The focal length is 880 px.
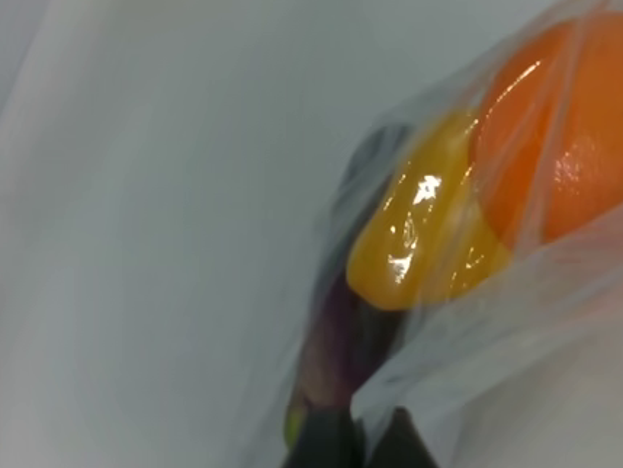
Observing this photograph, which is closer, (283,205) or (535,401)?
(535,401)

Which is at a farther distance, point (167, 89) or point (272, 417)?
point (167, 89)

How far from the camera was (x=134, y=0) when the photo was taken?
0.644 metres

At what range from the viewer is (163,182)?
0.537 metres

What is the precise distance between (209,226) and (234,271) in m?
0.040

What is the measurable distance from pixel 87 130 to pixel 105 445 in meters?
0.238

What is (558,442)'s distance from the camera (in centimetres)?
29.8

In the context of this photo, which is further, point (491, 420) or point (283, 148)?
point (283, 148)

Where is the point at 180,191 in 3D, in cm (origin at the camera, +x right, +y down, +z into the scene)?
(-7.7, -2.5, 52.0)

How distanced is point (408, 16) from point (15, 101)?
404 millimetres

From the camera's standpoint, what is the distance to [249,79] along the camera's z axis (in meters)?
0.512

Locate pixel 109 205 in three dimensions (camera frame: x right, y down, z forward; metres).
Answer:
(-0.129, -0.018, 0.569)

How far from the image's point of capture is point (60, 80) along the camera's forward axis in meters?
0.680

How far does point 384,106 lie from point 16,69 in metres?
0.441

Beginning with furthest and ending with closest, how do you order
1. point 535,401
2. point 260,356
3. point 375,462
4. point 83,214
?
point 83,214 → point 260,356 → point 535,401 → point 375,462

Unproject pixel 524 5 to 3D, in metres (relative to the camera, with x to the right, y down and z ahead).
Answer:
(0.093, -0.099, 0.385)

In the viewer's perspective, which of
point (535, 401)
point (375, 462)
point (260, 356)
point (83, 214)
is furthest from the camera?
point (83, 214)

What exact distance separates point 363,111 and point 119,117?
227 mm

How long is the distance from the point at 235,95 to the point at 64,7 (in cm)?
27.5

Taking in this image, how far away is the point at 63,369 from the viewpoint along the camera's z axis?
1.767 feet

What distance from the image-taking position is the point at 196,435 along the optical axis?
0.436 metres

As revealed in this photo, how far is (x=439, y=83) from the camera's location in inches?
15.80

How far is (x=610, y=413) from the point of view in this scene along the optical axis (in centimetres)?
28.9
